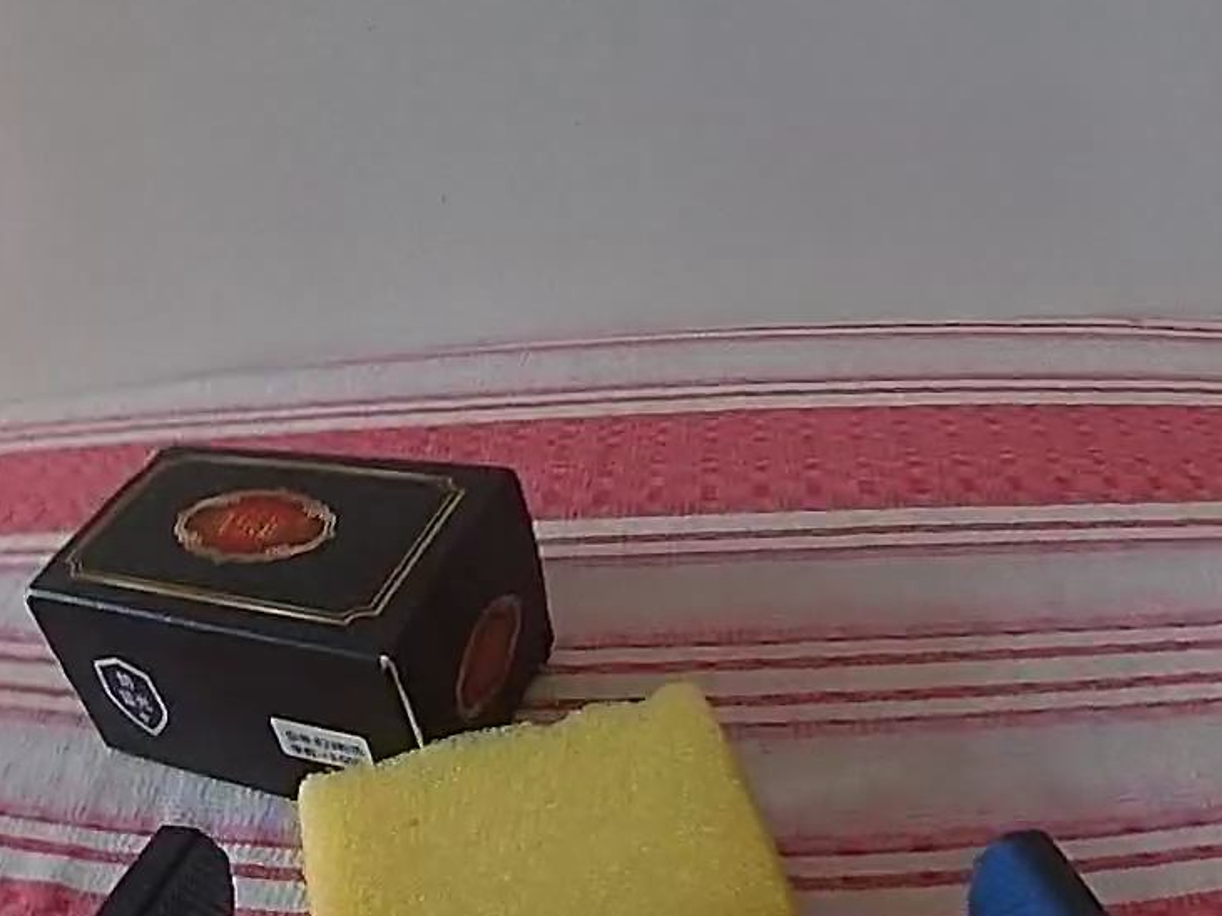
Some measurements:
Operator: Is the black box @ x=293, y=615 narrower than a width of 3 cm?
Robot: No
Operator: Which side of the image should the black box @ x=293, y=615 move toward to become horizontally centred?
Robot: right
